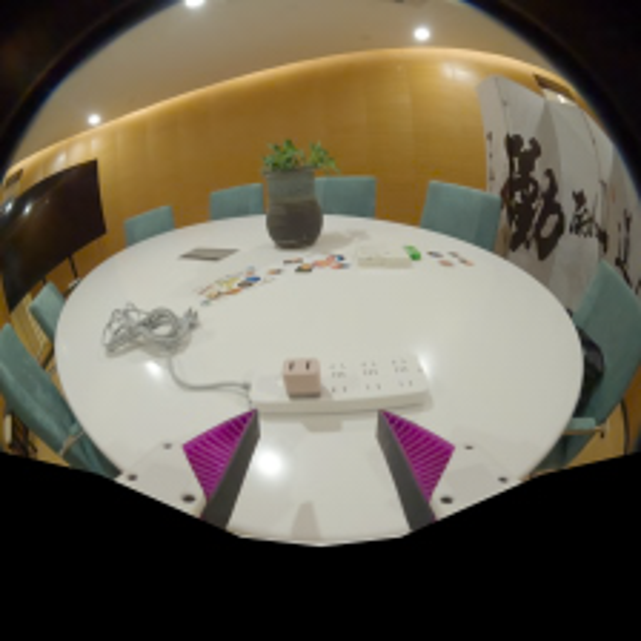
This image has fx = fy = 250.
Q: Estimate depth: the surface at column 238, row 124. Answer in m. Reply in plain English.
A: The camera's distance to the surface at column 238, row 124 comes out to 2.27m.
Q: Estimate depth: the surface at column 221, row 121. Answer in m. Reply in plain English.
A: The camera's distance to the surface at column 221, row 121 comes out to 2.19m.
Q: Estimate depth: the surface at column 330, row 201. Answer in m. Reply in plain English.
A: The camera's distance to the surface at column 330, row 201 comes out to 1.64m.
Q: Estimate depth: the surface at column 193, row 361. Answer in m. Reply in plain English.
A: The camera's distance to the surface at column 193, row 361 comes out to 0.39m.
Q: Estimate depth: the surface at column 344, row 204. Answer in m. Reply in plain English.
A: The camera's distance to the surface at column 344, row 204 comes out to 1.59m.
